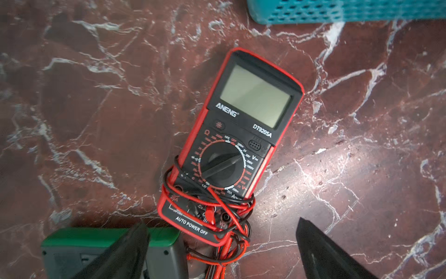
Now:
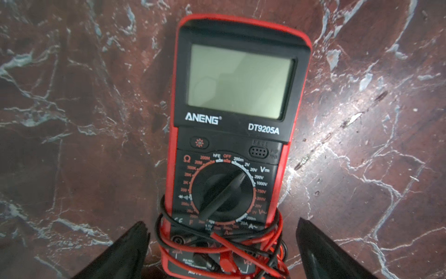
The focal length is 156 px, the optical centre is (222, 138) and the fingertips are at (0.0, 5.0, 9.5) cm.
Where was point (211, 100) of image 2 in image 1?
[235, 101]
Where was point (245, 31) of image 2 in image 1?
[268, 69]
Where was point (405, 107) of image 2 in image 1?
[353, 155]
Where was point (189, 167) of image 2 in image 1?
[206, 139]
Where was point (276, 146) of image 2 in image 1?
[267, 145]
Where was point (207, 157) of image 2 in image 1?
[221, 136]
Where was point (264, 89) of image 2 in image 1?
[268, 107]
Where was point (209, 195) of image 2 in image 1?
[212, 162]
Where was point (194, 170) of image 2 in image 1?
[208, 142]
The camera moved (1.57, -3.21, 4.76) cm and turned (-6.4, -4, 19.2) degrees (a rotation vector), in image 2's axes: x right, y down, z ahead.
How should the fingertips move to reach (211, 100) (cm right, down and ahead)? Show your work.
Match in image 1: (235, 101)
Lens distortion: small
Without the rotation = (235, 101) rotated by (6.4, 4, -19.2) degrees = (230, 78)
Disparity in y = 78 − 100 = -22 px
Pixels from centre = 78 − 138 = -60 px
Depth = (focal length × move down − pixels from centre × move ahead) ÷ disparity = (156 × (-3.21) − (-60) × 4.76) ÷ (-22) = (-500.76 − (-285.6)) ÷ (-22) = -215.16 ÷ (-22) = 9.8 cm
Right of the camera ≈ -0.7 cm
Down from the camera ≈ -2.2 cm
From the fingertips = (right, down, depth) − fingertips = (-0.7, -2.2, 9.8) − (0.0, 5.0, 9.5) = (-0.7, -7.2, 0.3) cm
Between the fingers? no
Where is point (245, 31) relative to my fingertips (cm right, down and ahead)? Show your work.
Match in image 1: (268, 69)
Lens distortion: small
Without the rotation = (268, 69) rotated by (6.4, 4, -19.2) degrees = (253, 31)
Disparity in x = 253 − 245 = 8 px, too small to triangulate
Estimated depth ≈ 9.2 cm
Right of the camera ≈ 1.3 cm
Down from the camera ≈ -5.9 cm
From the fingertips = (right, down, depth) − fingertips = (1.3, -5.9, 9.2) − (0.0, 5.0, 9.5) = (1.3, -10.9, -0.3) cm
Between the fingers? no
